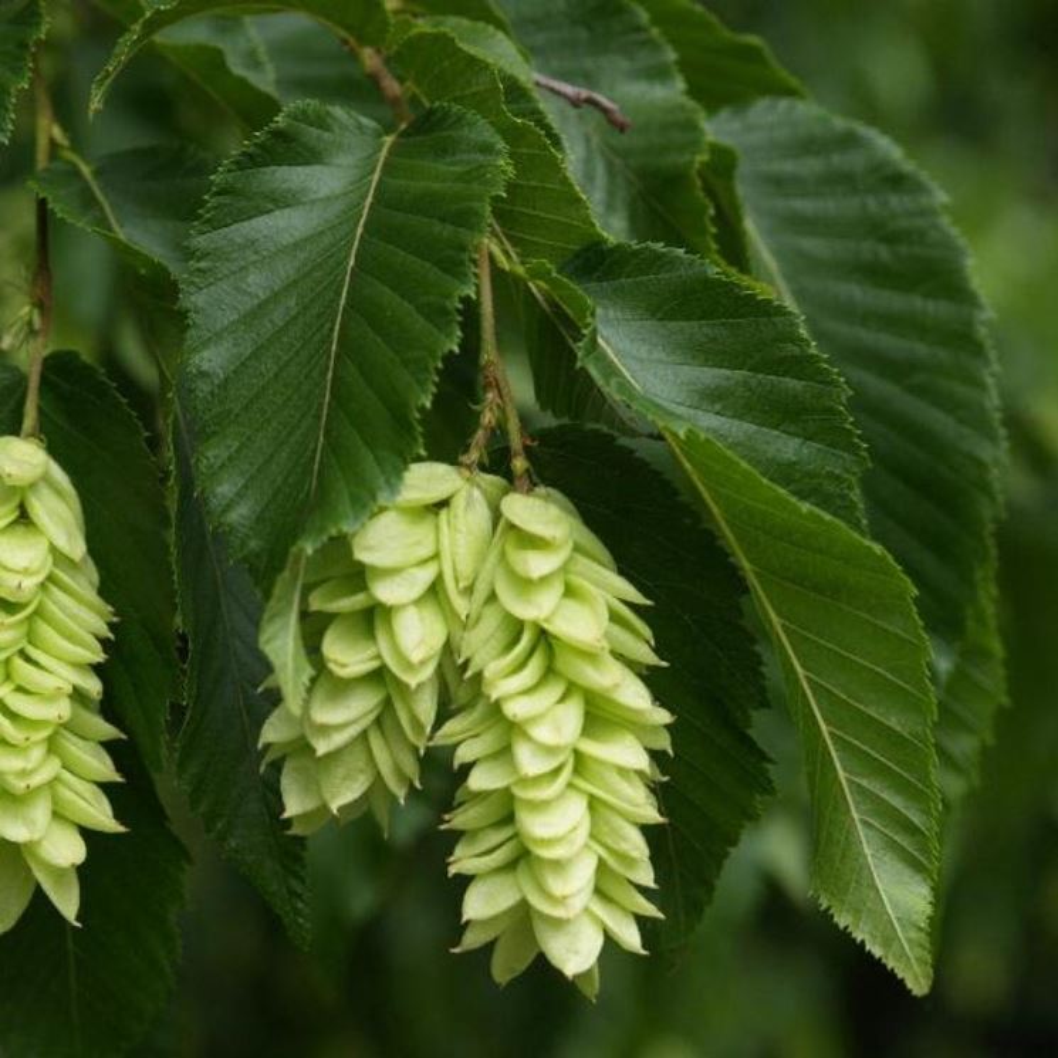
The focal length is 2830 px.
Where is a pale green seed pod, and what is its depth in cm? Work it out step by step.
Pixel: (554, 749)
Edges: (550, 493), (567, 974)
Span in pixels = sqrt((567 - 550)**2 + (974 - 493)**2) = 481 px
Actual span ~ 4.9 cm
Depth = focal length * actual span / span in pixels = 2830 * 4.9 / 481 = 28.8 cm
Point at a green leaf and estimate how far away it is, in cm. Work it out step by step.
Pixel: (800, 611)
Edges: (624, 247), (930, 974)
Span in pixels = sqrt((930 - 624)**2 + (974 - 247)**2) = 789 px
Actual span ~ 8.4 cm
Depth = focal length * actual span / span in pixels = 2830 * 8.4 / 789 = 30.1 cm
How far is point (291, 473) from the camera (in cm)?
28.4
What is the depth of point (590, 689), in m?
0.288
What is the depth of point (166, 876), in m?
0.336
